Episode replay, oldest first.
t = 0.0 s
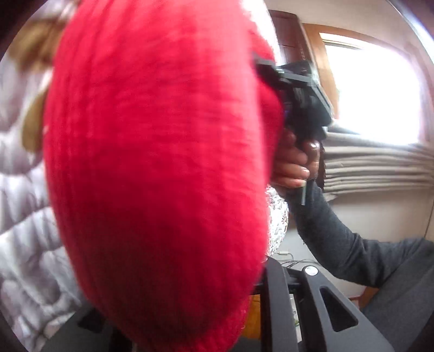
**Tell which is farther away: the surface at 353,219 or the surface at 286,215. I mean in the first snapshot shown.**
the surface at 353,219

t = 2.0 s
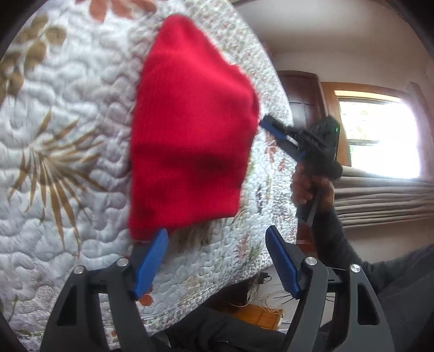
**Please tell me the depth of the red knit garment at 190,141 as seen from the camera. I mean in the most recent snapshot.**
roughly 5.8 in

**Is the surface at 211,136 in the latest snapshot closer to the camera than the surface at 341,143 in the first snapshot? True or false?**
true

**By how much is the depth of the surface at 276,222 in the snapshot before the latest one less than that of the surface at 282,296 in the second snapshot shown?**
23.8 in

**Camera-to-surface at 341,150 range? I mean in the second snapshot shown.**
roughly 46.5 in

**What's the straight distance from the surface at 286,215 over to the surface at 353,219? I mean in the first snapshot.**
roughly 37.3 in

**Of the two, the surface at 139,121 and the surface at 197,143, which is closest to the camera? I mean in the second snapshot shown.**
the surface at 139,121

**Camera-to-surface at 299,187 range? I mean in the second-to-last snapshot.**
roughly 9.2 in

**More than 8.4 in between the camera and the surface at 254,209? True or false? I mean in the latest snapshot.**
true

